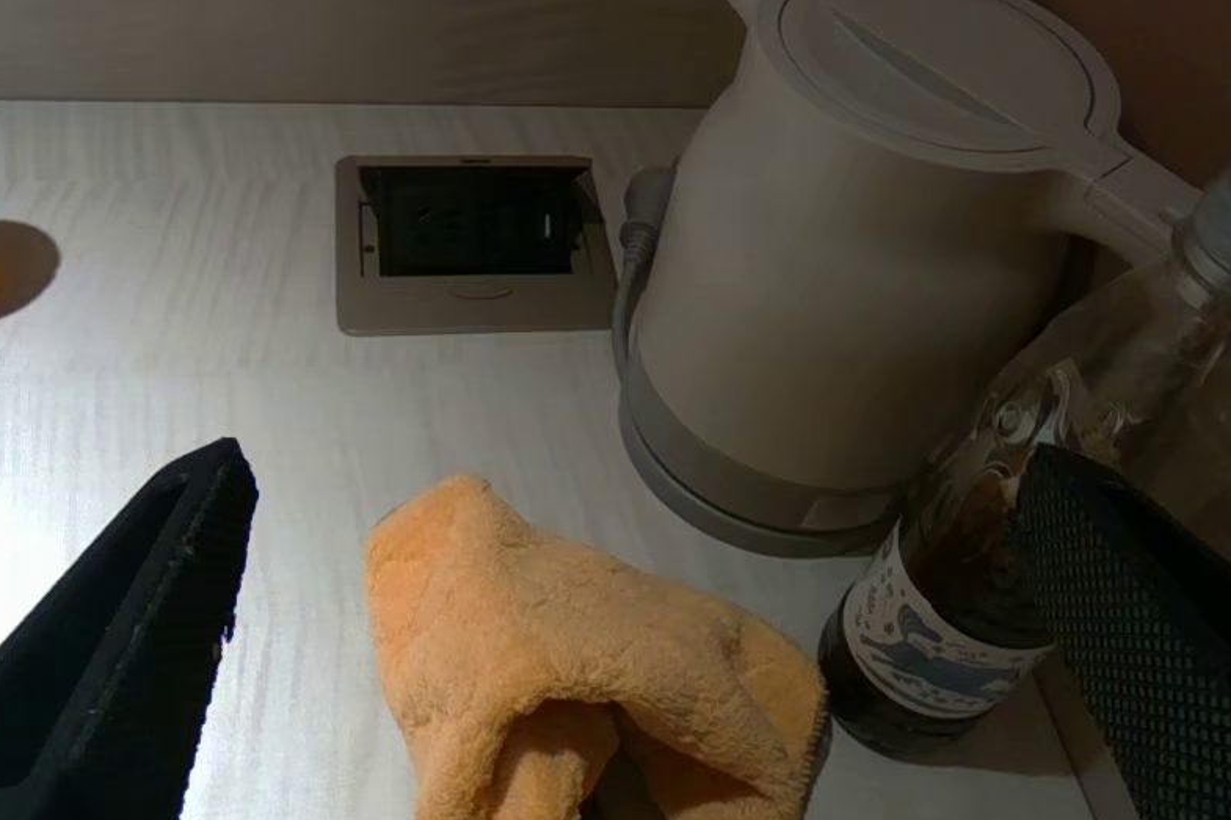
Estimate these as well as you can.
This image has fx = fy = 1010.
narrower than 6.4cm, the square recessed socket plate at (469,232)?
No

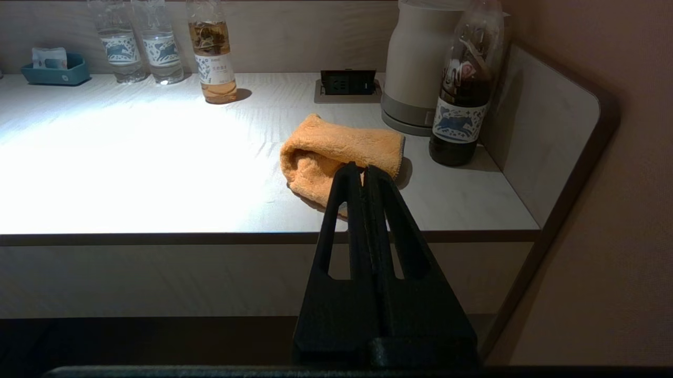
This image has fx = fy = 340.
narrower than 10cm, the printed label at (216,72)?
Yes

